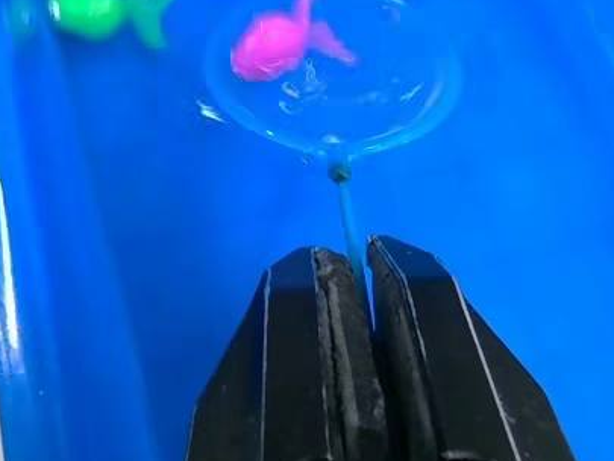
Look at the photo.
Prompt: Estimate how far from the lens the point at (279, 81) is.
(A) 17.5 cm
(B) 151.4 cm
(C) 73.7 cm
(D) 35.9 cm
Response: (A) 17.5 cm

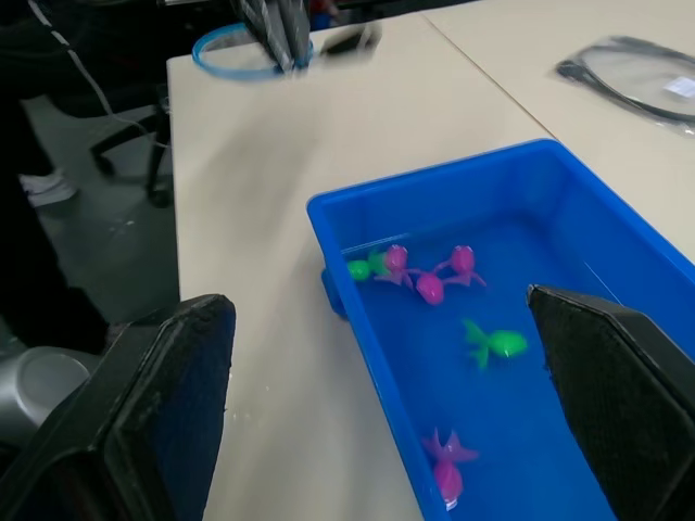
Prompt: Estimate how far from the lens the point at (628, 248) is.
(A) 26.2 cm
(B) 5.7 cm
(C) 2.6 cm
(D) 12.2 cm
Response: (A) 26.2 cm

